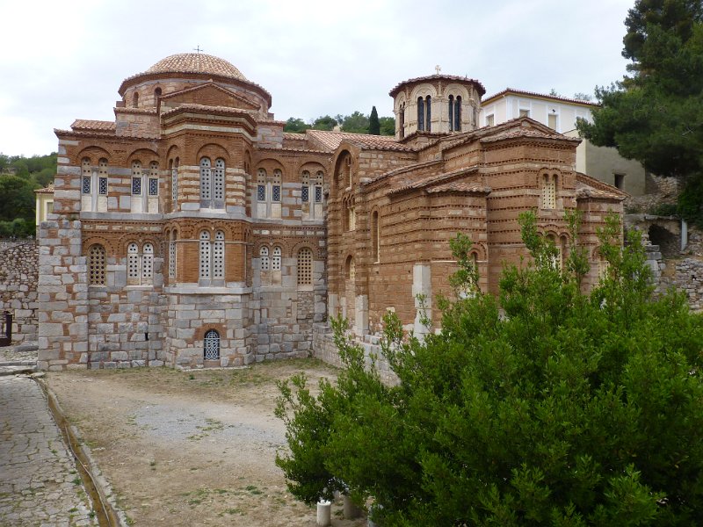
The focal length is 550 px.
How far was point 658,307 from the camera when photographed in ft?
16.2

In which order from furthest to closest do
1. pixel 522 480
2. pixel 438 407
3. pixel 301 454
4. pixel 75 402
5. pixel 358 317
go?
pixel 358 317, pixel 75 402, pixel 301 454, pixel 438 407, pixel 522 480

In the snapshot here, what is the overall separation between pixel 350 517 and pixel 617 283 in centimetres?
409

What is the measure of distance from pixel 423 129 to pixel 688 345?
614 inches

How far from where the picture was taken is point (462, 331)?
5.36 meters

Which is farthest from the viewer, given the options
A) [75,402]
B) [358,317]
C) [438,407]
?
[358,317]

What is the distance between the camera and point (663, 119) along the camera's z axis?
20047 millimetres

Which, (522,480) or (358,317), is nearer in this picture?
(522,480)

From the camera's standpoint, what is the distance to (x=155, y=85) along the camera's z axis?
20.2 meters

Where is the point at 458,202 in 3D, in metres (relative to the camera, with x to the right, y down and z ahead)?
(2.52, -1.44, 12.97)

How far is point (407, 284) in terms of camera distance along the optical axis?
13789mm

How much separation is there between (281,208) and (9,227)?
1308 inches

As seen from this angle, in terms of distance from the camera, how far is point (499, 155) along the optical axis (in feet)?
44.5

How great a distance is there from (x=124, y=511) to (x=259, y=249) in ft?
39.3

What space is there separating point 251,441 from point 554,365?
721 cm

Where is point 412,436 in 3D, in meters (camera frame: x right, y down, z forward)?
(0.51, 1.45, 4.61)

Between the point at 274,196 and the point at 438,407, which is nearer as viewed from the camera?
the point at 438,407

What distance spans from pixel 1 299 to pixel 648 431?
2421 cm

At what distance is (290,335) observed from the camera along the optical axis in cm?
1855

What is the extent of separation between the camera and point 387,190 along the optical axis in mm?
14680

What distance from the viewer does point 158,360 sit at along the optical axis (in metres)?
17.3

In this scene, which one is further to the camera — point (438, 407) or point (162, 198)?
point (162, 198)

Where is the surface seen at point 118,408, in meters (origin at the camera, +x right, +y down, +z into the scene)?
(-5.18, 3.23, 12.18)
